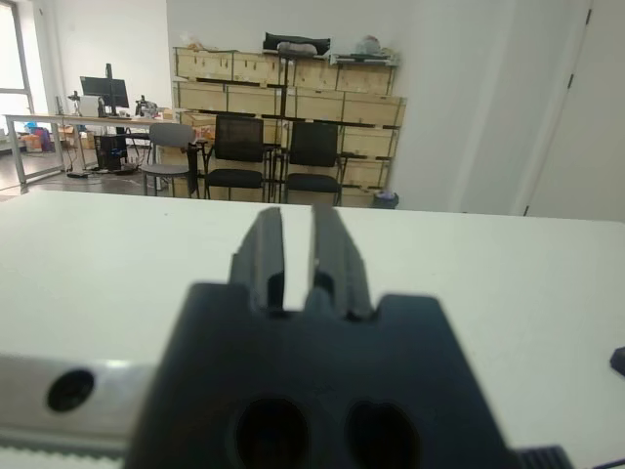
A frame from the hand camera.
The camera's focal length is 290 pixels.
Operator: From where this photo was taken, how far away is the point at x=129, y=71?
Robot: 3.31 metres
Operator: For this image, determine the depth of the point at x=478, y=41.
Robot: 2.24 metres
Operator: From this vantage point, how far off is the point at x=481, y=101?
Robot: 2.31 metres
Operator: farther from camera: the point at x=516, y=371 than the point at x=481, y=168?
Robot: no
